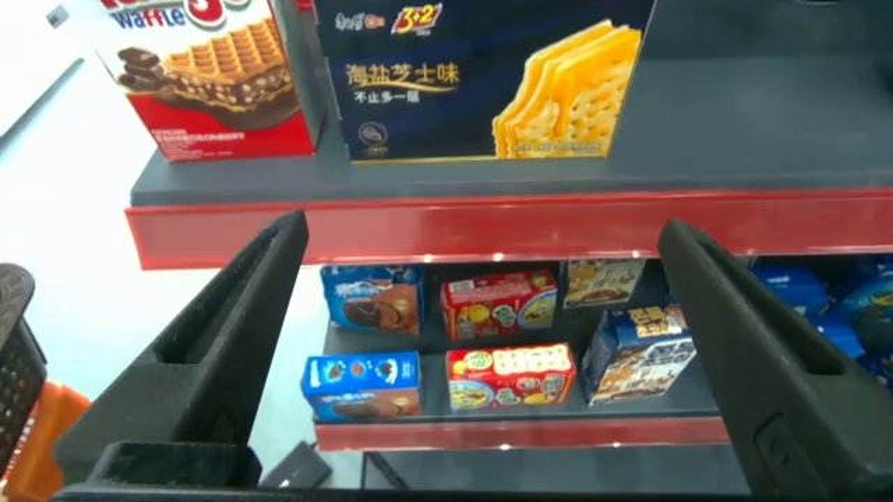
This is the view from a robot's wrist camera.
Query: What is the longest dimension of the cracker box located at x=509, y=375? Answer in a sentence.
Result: At its longest, the cracker box located at x=509, y=375 measures roughly 14cm.
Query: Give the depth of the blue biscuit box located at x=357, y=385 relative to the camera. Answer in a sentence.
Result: The distance between the camera and the blue biscuit box located at x=357, y=385 comes out to 50cm.
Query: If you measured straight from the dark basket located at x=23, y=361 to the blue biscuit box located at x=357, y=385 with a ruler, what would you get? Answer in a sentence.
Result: The blue biscuit box located at x=357, y=385 lies at a distance from the dark basket located at x=23, y=361 of about 28cm.
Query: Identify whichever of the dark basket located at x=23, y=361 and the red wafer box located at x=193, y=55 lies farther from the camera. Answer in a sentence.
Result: Looking at the dark basket located at x=23, y=361 and the red wafer box located at x=193, y=55, the one further back is the dark basket.
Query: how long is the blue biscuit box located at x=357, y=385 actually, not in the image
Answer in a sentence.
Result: The estimate for the length of the blue biscuit box located at x=357, y=385 is 13cm.
